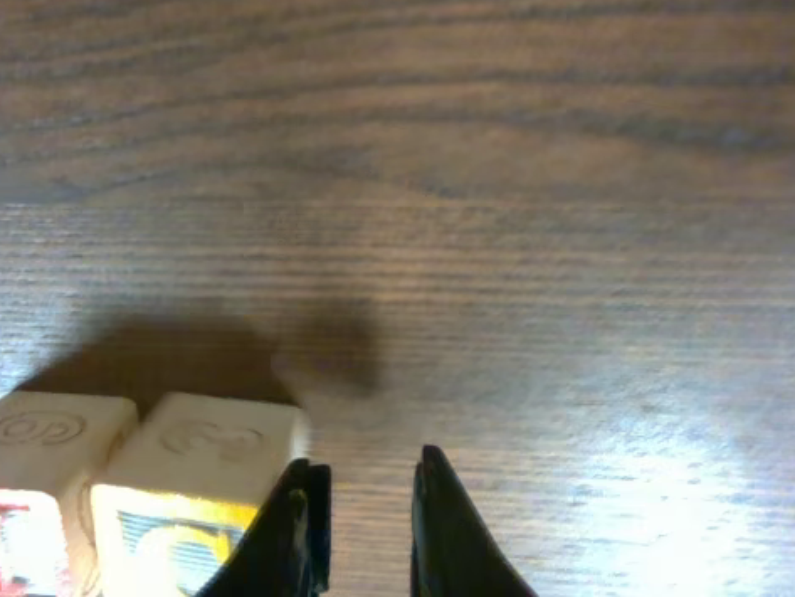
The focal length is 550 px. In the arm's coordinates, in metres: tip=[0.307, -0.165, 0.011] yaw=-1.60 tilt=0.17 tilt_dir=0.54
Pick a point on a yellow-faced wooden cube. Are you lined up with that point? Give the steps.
Yellow-faced wooden cube: pixel (180, 490)
Spot straight below the gripper: (356, 425)
Offset right in the image ≈ -0.027 m
Offset up in the image ≈ 0.002 m
Image right, in the arm's axes = (cos(yaw), sin(yaw)) = (cos(-1.60), sin(-1.60)) = (-0.029, -1.000)
Image up, in the arm's axes = (-sin(yaw), cos(yaw)) = (1.000, -0.029)
Move = offset right * image right + offset up * image up = -0.027 * (-0.029, -1.000) + 0.002 * (1.000, -0.029) = (0.003, 0.027) m
New position = tip + move = (0.307, -0.165) + (0.003, 0.027) = (0.310, -0.138) m
Length of the move = sqrt(0.003^2 + 0.027^2) = 0.027 m
Lined up (within 0.02 m)? 0.027 >= 0.02, so no
